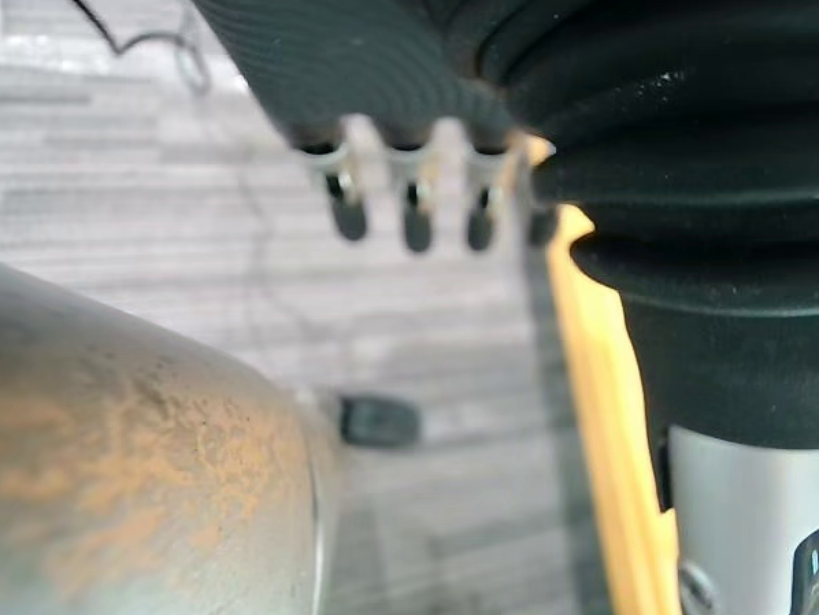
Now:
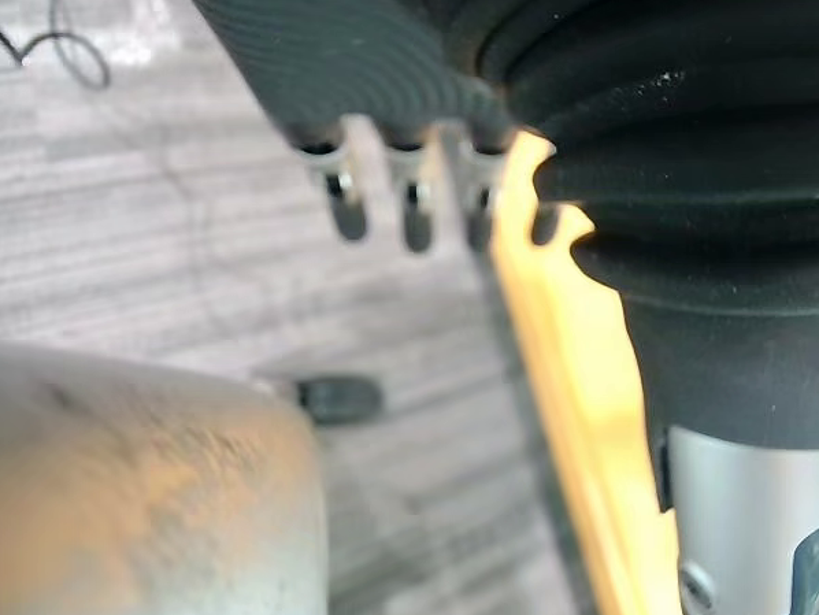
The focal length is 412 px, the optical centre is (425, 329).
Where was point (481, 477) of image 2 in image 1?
[512, 531]
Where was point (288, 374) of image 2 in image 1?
[334, 388]
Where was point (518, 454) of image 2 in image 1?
[554, 514]
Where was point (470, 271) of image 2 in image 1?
[525, 316]
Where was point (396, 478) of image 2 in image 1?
[423, 515]
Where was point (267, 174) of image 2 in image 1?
hidden
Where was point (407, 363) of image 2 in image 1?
[451, 397]
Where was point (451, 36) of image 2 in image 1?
on the gripper
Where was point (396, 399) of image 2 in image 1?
[433, 430]
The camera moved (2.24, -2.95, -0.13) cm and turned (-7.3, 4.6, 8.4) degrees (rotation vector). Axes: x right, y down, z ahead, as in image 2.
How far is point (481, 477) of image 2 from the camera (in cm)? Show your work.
Same point in image 1: (512, 531)
Lens distortion: small
With the camera's turn undone = (512, 531) rotated by (7.3, -4.6, -8.4) degrees = (498, 456)
Disparity in y = 456 - 477 = -21 px
Pixels from centre = 456 - 329 = 127 px
Depth = (focal length * move down - pixels from centre * move ahead) / disparity = (412 * (-2.95) - 127 * (-0.13)) / (-21) = (-1215.4 - (-16.51)) / (-21) = -1198.89 / (-21) = 57.1 cm
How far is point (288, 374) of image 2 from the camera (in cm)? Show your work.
Same point in image 1: (334, 388)
Lens distortion: small
With the camera's turn undone = (334, 388) rotated by (7.3, -4.6, -8.4) degrees = (306, 351)
Disparity in y = 351 - 374 = -23 px
Pixels from centre = 351 - 329 = 22 px
Depth = (focal length * move down - pixels from centre * move ahead) / disparity = (412 * (-2.95) - 22 * (-0.13)) / (-23) = (-1215.4 - (-2.86)) / (-23) = -1212.54 / (-23) = 52.7 cm
